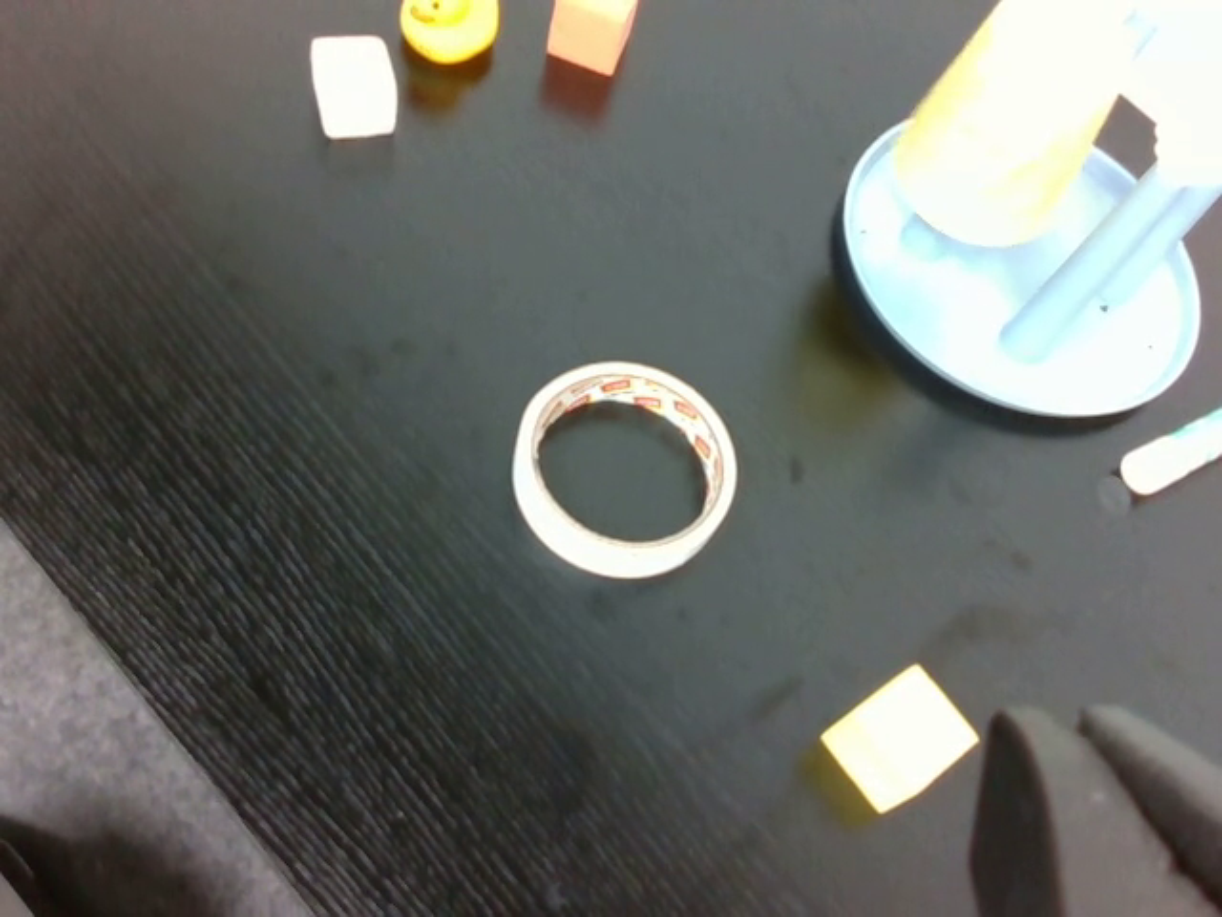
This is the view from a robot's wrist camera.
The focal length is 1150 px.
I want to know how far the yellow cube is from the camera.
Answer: about 423 mm
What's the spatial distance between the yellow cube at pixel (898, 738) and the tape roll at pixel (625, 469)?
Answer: about 157 mm
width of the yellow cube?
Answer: about 47 mm
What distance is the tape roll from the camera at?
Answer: about 496 mm
